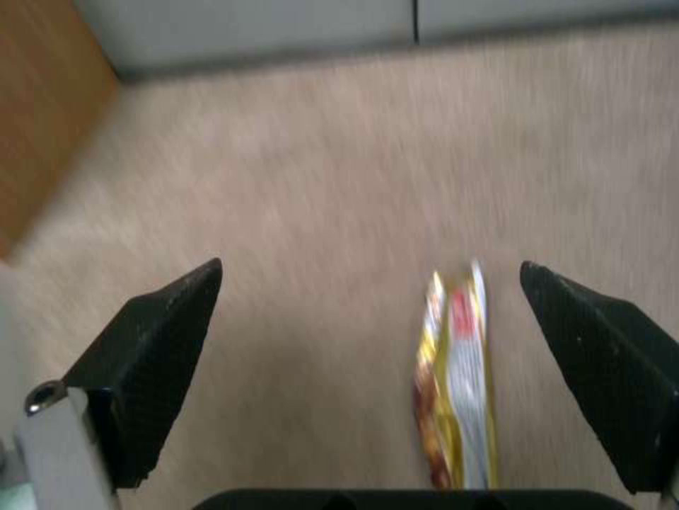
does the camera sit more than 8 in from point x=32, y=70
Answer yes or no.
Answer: yes
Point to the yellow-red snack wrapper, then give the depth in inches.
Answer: x=456, y=383, 11.4 in
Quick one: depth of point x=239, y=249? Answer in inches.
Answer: about 17.9 in
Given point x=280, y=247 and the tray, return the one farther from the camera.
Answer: not in view
